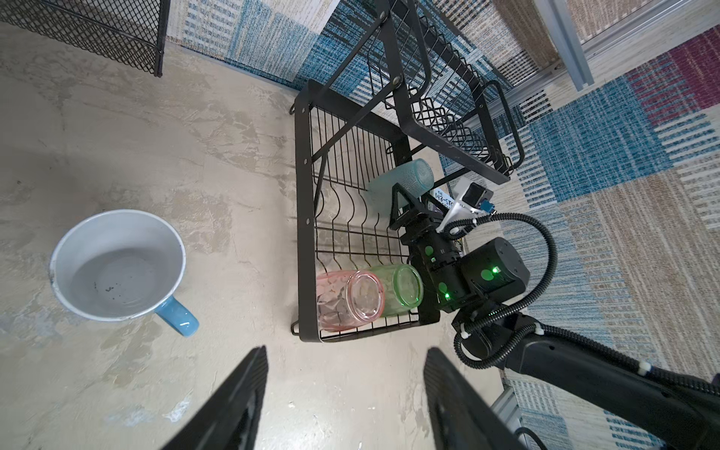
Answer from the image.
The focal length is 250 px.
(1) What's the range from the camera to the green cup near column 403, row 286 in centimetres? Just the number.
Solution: 37.5
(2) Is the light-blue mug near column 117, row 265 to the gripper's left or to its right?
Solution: left
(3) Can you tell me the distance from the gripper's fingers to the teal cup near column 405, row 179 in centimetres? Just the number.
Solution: 40.5
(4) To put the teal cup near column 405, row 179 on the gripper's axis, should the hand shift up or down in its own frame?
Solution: down
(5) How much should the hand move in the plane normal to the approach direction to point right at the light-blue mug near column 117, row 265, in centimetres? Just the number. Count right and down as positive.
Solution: [-24.9, 7.6]
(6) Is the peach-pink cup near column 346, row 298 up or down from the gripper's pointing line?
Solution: down
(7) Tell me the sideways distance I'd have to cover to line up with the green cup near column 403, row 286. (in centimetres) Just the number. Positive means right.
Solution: 8.2
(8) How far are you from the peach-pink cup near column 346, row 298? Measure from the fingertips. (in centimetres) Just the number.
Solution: 22.0
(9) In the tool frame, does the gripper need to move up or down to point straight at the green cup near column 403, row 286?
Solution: down
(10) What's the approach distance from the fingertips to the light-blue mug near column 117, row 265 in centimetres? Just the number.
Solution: 15.8
